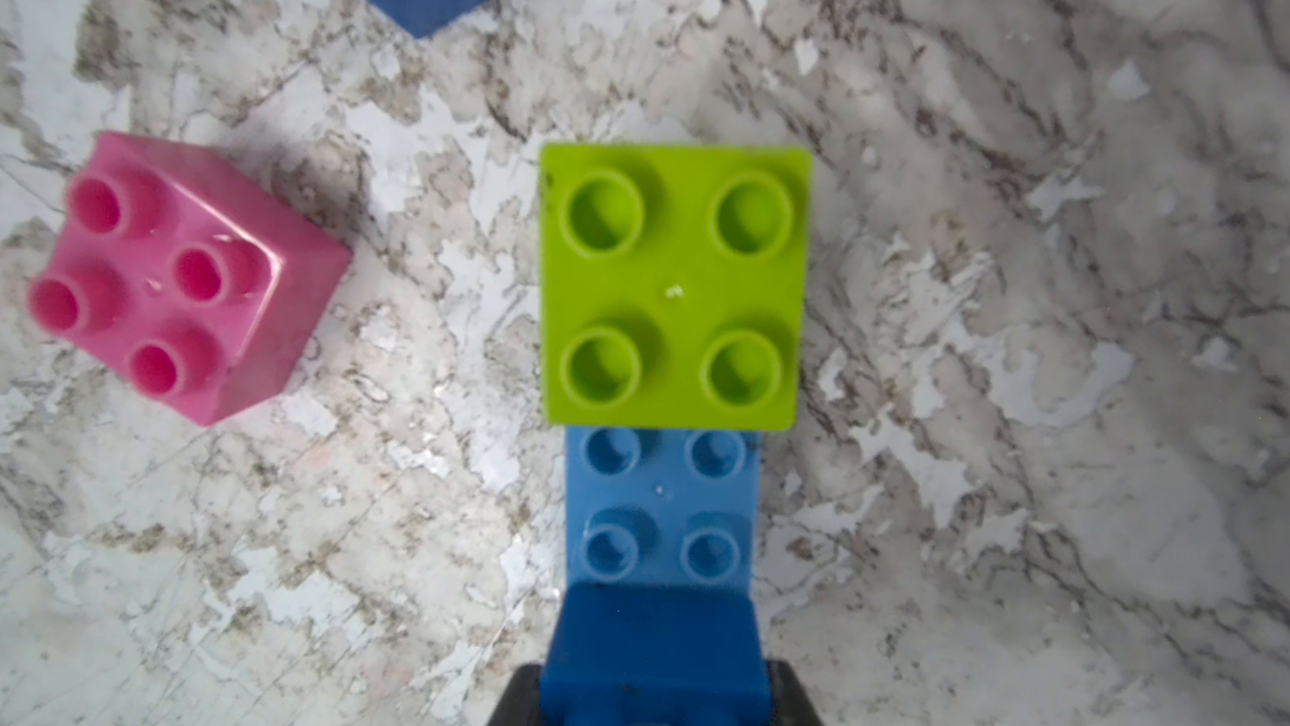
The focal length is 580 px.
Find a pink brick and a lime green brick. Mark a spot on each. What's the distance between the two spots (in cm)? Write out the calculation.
Pink brick: at (190, 277), depth ~ 8.7 cm
Lime green brick: at (669, 227), depth ~ 6.9 cm
Offset in the image plane ~ 7.1 cm
Depth offset = 8.7 - 6.9 = 1.8 cm
Distance = sqrt(offset in the image plane**2 + depth offset**2) = sqrt(7.1**2 + 1.8**2) = 7.3 cm
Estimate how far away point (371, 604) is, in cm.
12.3
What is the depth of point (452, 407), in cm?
11.4
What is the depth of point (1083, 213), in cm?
10.4
